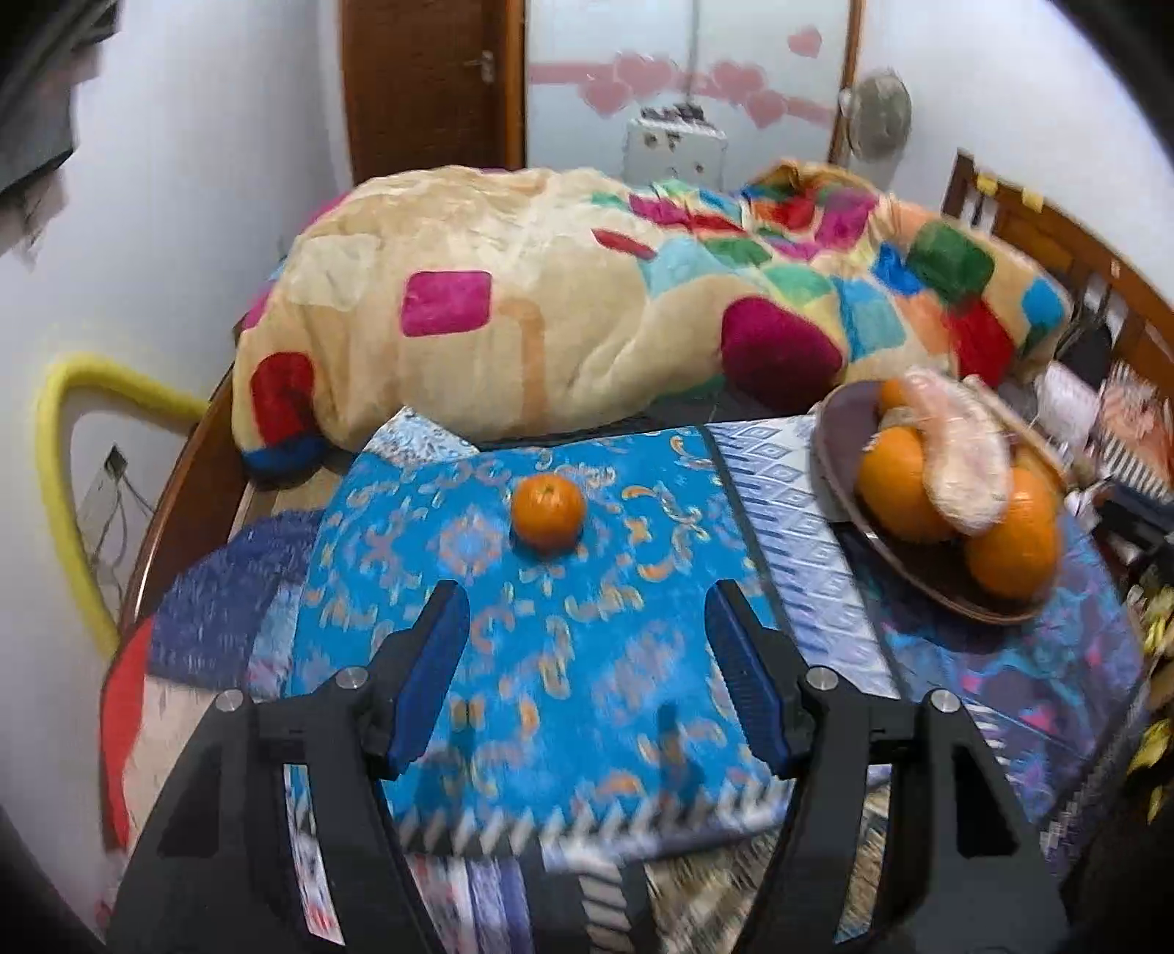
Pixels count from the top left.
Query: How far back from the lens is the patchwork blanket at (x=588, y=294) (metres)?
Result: 0.419 m
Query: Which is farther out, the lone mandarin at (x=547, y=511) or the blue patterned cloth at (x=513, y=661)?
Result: The lone mandarin
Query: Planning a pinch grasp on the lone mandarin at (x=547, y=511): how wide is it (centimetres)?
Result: 3.2 cm
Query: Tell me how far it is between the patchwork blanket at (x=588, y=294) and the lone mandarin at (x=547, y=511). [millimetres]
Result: 300 mm
